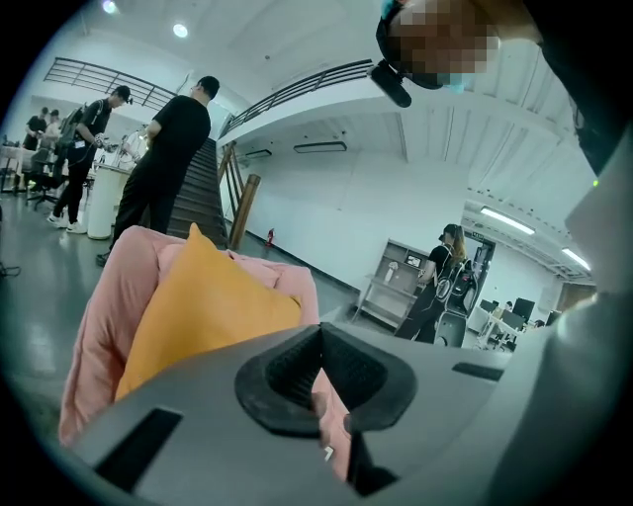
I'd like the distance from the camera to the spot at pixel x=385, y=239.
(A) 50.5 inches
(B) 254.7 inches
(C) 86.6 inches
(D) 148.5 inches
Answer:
C
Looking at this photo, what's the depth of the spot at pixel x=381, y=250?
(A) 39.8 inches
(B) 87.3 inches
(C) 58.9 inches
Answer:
B
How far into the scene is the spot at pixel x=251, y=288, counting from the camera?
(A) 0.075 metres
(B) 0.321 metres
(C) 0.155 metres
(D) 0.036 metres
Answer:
B
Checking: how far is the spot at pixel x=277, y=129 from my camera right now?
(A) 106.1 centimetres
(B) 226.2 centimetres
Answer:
B
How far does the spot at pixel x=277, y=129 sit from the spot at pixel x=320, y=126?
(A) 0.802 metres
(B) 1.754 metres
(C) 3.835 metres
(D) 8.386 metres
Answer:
A
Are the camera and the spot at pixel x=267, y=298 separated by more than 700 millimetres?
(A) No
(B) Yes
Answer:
A
